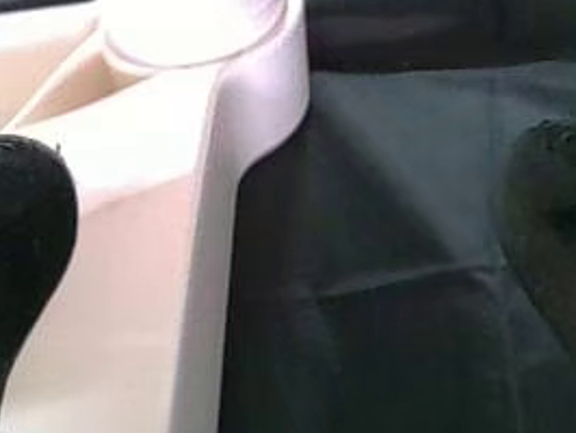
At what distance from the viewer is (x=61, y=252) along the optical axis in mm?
92

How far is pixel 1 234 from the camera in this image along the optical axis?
0.255 ft

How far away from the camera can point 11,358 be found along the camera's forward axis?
0.261 feet

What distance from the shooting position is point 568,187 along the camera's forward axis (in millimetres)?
86
